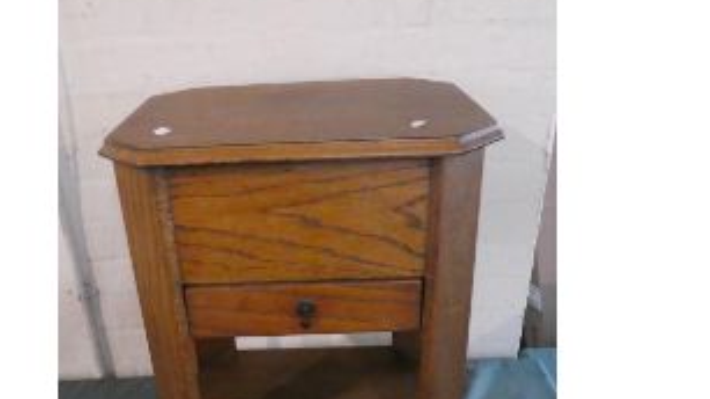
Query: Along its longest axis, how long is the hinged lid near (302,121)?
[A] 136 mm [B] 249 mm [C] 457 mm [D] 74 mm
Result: [C]
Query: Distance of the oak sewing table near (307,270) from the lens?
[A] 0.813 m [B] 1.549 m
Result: [A]
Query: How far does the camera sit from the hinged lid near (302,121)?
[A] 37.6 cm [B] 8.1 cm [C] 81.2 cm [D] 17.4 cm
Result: [C]
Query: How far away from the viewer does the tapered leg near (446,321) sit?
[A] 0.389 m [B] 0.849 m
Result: [B]
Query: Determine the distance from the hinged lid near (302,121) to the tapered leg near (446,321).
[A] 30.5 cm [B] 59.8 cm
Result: [A]
